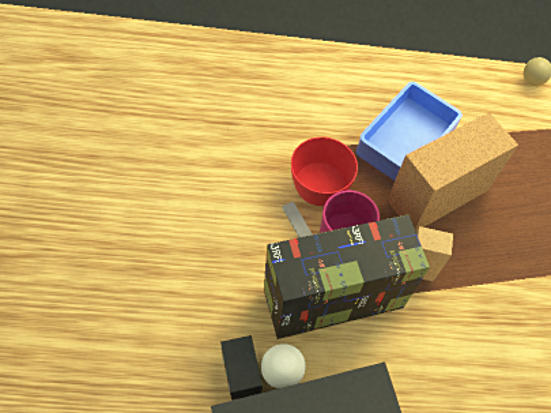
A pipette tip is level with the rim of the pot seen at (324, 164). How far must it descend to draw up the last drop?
6.0 cm
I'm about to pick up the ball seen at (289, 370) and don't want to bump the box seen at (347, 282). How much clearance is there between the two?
2.0 cm
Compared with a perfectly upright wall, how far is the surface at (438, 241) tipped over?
90°
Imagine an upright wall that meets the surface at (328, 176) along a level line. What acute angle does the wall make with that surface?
90°
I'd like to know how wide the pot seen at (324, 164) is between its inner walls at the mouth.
11.2 cm
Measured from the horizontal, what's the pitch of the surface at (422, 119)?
0°
